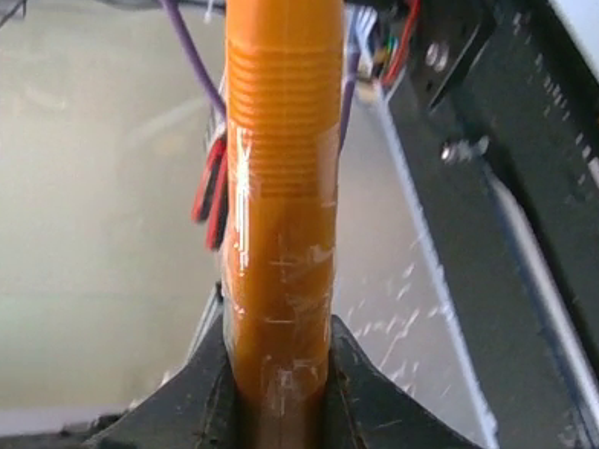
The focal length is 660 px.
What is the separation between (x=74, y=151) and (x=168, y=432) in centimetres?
138.8

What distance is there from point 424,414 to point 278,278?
0.028m

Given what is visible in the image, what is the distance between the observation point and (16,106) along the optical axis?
1293 mm

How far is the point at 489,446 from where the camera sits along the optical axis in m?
0.329

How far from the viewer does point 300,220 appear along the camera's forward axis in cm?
9.5

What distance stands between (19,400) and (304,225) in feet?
6.222

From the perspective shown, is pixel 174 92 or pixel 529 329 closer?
pixel 529 329

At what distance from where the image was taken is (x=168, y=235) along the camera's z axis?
153.9cm

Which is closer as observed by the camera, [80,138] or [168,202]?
[80,138]

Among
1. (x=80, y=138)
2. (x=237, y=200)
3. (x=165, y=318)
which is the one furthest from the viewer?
(x=165, y=318)

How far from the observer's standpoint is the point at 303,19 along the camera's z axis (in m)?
0.087

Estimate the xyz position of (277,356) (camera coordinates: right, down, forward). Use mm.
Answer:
(-3, 20, 101)

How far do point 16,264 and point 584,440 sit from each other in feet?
4.723

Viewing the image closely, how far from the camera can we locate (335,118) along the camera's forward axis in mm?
94

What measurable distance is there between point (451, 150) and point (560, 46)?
80 mm

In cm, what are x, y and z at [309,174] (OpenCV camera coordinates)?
(0.1, -0.7, 9.4)

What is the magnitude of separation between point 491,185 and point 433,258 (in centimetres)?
6.5

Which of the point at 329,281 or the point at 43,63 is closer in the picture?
the point at 329,281

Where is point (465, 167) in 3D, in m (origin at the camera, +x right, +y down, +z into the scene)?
(0.089, -0.031, 0.359)

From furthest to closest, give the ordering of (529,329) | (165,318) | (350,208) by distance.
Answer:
(165,318)
(350,208)
(529,329)

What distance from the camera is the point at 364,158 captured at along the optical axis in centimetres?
48.0

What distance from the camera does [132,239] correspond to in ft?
4.989

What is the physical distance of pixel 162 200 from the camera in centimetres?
148.2
